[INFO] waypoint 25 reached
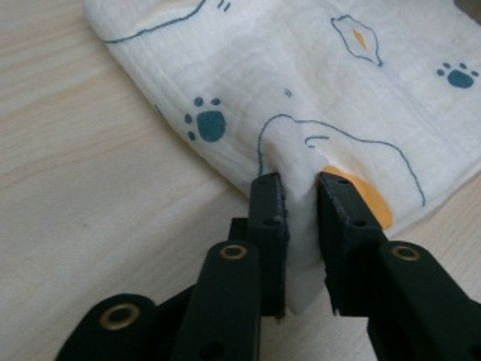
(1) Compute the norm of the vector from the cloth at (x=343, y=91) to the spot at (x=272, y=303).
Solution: 0.077 metres
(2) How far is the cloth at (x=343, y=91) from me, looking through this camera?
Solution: 0.112 metres
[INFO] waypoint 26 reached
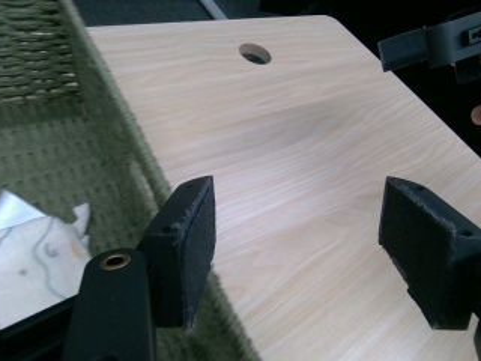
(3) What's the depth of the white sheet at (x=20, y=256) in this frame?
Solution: 0.227 metres
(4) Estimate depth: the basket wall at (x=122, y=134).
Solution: 0.213 metres
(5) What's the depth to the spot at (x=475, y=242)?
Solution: 0.064 metres
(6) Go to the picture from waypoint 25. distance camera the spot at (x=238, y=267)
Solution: 0.062 metres
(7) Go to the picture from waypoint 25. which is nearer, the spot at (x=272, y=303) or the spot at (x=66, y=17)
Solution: the spot at (x=272, y=303)
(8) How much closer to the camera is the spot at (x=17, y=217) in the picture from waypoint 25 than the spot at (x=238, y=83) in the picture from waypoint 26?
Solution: 0.321 metres
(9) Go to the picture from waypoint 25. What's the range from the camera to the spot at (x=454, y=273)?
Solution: 0.112 metres
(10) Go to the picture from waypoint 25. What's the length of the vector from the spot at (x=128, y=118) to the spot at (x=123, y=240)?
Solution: 0.046 metres
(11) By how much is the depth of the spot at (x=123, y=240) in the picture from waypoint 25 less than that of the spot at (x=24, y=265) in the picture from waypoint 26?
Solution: 0.118 metres
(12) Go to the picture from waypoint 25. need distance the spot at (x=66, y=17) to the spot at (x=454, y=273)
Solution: 0.183 metres
